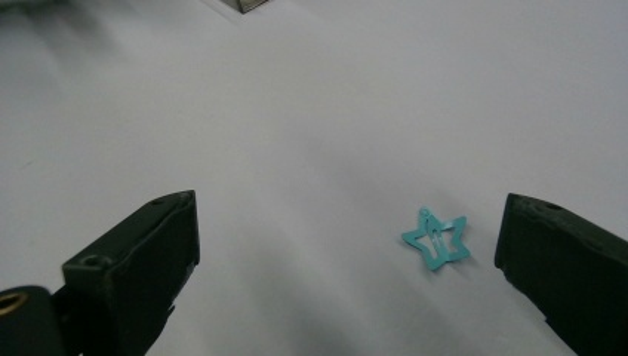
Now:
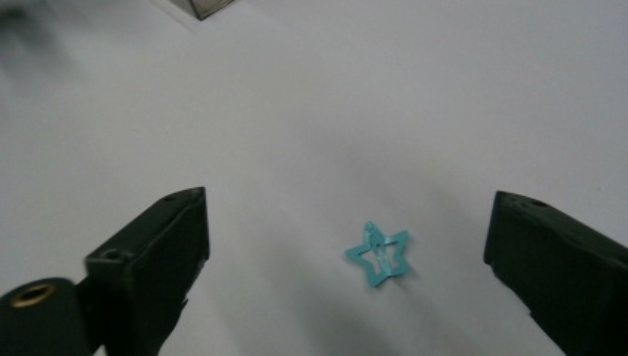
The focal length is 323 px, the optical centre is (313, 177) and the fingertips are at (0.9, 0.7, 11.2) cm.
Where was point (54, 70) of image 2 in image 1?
[100, 53]
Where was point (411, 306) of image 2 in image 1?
[471, 292]
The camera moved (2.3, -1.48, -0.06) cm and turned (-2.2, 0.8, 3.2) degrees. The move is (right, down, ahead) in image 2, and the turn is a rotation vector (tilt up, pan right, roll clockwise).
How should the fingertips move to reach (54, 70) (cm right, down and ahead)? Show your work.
In image 1: (100, 53)
Lens distortion: small
With the camera's turn undone = (100, 53) rotated by (2.2, -0.8, -3.2) degrees = (83, 50)
Parallax in x = 83 − 54 = 29 px
Pixels from centre = 83 − 313 = -230 px
Depth = (focal length × move right − pixels from centre × move ahead) ÷ parallax = (323 × 2.3 − (-230) × (-0.06)) ÷ 29 = (742.9 − 13.8) ÷ 29 = 729.1 ÷ 29 = 25.1 cm
Right of the camera ≈ -20.4 cm
Down from the camera ≈ -8.4 cm
Offset = (right, down, depth) − fingertips = (-20.4, -8.4, 25.1) − (0.9, 0.7, 11.2) = (-21.3, -9.1, 13.9) cm
Between the fingers? no
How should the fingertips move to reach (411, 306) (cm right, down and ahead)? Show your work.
In image 1: (471, 292)
Lens distortion: small
With the camera's turn undone = (471, 292) rotated by (2.2, -0.8, -3.2) degrees = (469, 269)
Parallax in x = 469 − 411 = 58 px
Pixels from centre = 469 − 313 = 156 px
Depth = (focal length × move right − pixels from centre × move ahead) ÷ parallax = (323 × 2.3 − 156 × (-0.06)) ÷ 58 = (742.9 − (-9.36)) ÷ 58 = 752.26 ÷ 58 = 13.0 cm
Right of the camera = (x − centre x) × depth ÷ focal length = (411 − 313) × 13.0 ÷ 323 = 3.9 cm
Down from the camera = (y − centre y) × depth ÷ focal length = (306 − 177) × 13.0 ÷ 323 = 5.2 cm
Offset = (right, down, depth) − fingertips = (3.9, 5.2, 13.0) − (0.9, 0.7, 11.2) = (3.0, 4.5, 1.8) cm
Between the fingers? no
